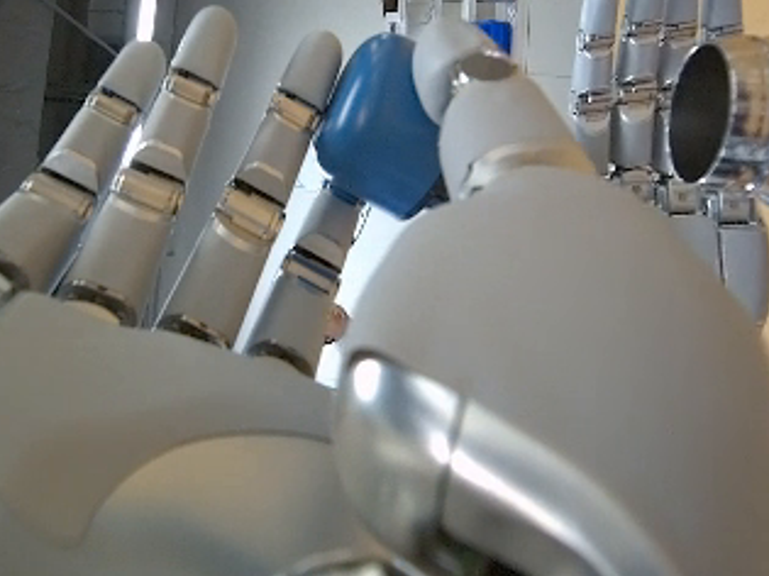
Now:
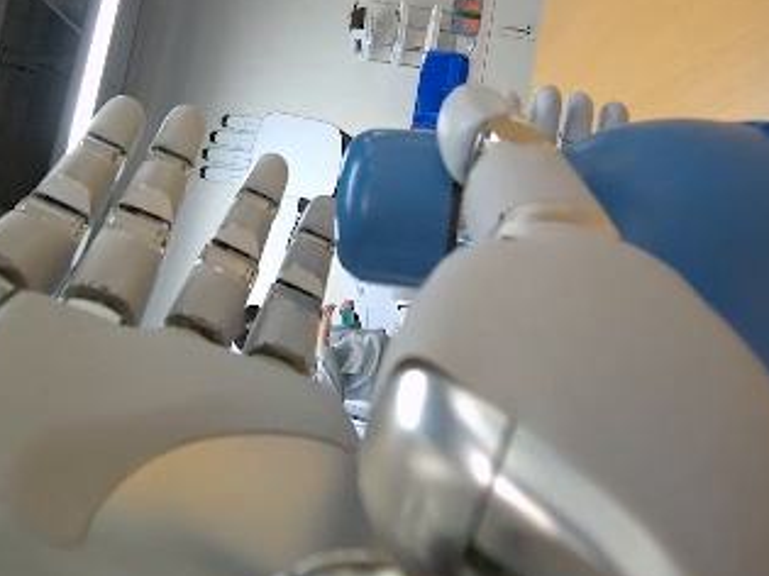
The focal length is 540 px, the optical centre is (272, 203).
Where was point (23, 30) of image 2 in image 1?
[65, 63]
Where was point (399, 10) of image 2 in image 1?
out of view
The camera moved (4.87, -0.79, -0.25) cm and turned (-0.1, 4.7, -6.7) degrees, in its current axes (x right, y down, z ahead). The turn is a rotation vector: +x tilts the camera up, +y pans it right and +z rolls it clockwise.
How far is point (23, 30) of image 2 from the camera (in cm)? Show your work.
Same point in image 1: (65, 63)
Lens distortion: small, but non-square pixels can throw off triangulation
Depth by eye ≈ 355.1 cm
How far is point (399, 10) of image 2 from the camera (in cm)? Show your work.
Same point in image 1: out of view, so can't triangulate
Depth by eye ≈ 350.5 cm
